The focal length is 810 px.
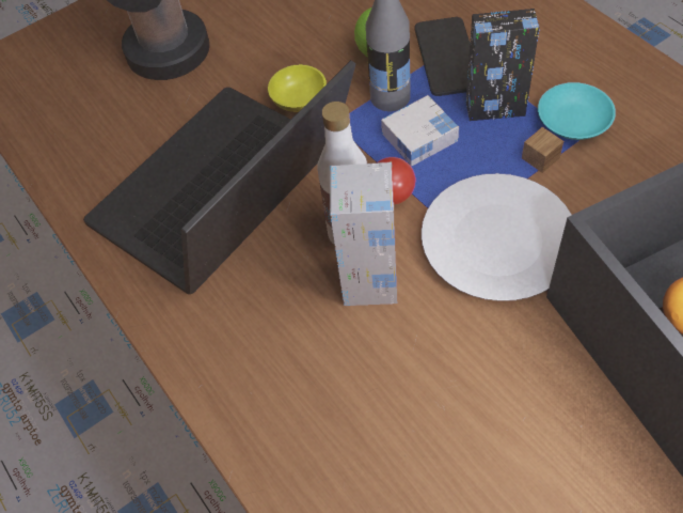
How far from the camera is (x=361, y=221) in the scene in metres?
0.88

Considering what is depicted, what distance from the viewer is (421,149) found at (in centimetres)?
112.8

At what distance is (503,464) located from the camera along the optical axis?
90.6 cm

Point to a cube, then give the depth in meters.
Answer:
(542, 150), 1.096 meters

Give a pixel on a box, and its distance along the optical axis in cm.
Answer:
(364, 232), 89.8 cm

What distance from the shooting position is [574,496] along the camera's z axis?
0.88m

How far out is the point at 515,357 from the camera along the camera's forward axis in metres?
0.98

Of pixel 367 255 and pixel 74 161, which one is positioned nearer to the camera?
pixel 367 255

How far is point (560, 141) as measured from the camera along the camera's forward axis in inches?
43.39

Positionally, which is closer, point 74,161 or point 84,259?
point 84,259

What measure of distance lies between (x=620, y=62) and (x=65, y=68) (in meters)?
0.87

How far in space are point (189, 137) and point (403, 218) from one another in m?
0.35

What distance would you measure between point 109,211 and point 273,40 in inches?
15.80

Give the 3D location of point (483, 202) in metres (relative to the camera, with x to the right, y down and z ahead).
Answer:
(0.192, -0.073, 1.095)

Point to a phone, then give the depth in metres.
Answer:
(444, 55), 1.252 metres

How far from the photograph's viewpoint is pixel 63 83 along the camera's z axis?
1298 millimetres

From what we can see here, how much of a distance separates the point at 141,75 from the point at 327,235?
43.6 cm

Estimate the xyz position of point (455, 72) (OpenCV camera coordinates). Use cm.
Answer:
(17.2, -27.8, 123.0)

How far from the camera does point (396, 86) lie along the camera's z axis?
3.825 ft
